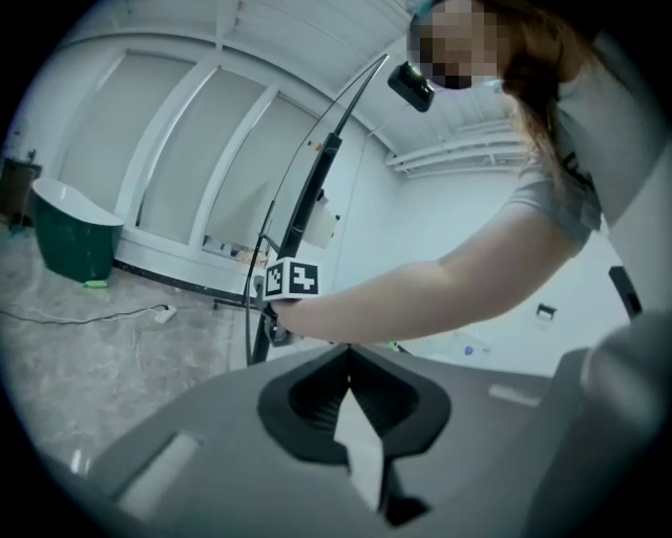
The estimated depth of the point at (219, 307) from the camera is 127 centimetres.
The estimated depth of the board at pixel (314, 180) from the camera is 33 centimetres.
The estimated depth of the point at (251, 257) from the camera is 159 centimetres.
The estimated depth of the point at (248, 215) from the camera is 150 centimetres.
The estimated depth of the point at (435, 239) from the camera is 173 centimetres.
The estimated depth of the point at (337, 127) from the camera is 35 centimetres.
